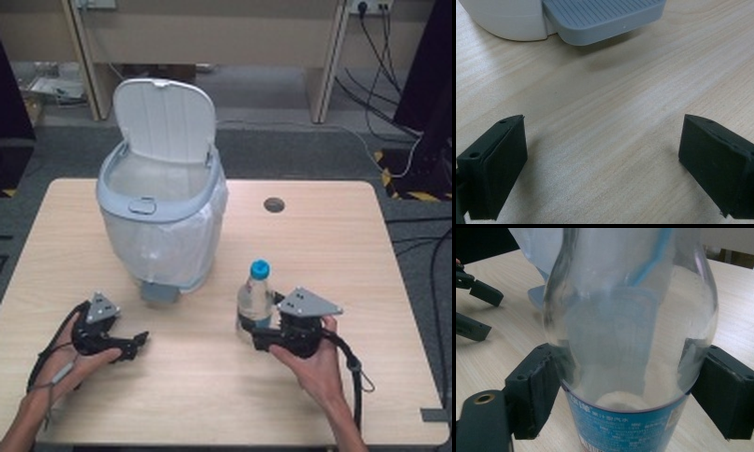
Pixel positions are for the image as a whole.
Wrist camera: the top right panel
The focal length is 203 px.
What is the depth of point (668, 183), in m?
0.10
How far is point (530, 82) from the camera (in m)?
0.13
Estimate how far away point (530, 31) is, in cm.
13.7
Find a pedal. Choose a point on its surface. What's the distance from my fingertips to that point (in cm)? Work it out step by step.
Where the fingertips would meet: at (604, 125), depth ≈ 11.4 cm
Pedal: at (601, 17), depth ≈ 11.0 cm
Ahead = object depth − fingertip depth = 11.0 − 11.4 = -0.4 cm
Right of the fingertips ≈ -0.2 cm
Down from the fingertips ≈ -5.9 cm
Straight-line distance = √(ahead² + right² + down²) = √((-0.4)² + (-0.2)² + (-5.9)²) = 5.9 cm
